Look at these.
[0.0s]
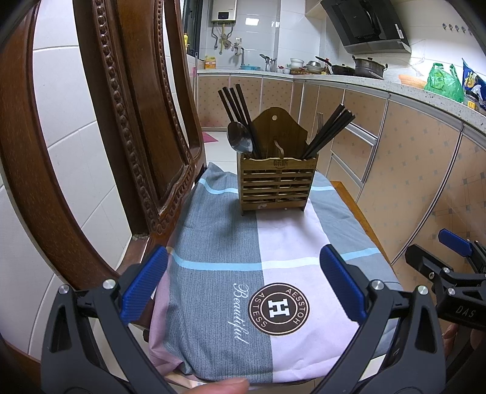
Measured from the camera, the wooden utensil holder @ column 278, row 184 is 34 cm away.
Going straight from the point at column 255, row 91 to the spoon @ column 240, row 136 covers 204 cm.
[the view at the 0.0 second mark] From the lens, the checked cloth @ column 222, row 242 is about 31 cm away.
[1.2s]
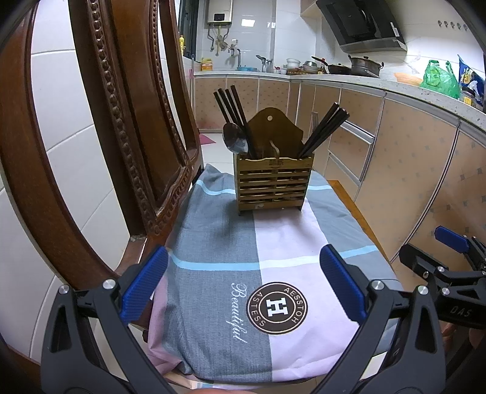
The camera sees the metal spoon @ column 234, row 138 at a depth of 27 cm.
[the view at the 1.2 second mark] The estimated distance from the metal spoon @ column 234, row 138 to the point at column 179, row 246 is 20 cm.
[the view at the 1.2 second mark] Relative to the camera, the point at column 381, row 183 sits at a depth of 65 cm.
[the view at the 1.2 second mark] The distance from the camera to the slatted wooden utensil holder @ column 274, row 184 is 35 cm.
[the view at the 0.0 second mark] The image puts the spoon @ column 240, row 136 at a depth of 27 cm.
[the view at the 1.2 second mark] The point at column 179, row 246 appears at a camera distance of 30 cm.
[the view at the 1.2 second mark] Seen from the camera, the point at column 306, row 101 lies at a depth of 148 cm.
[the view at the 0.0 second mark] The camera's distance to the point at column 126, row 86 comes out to 16 cm.
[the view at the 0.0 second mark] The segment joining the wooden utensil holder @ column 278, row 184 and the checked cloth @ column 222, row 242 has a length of 15 cm.
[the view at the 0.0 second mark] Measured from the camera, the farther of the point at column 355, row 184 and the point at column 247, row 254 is the point at column 355, row 184.
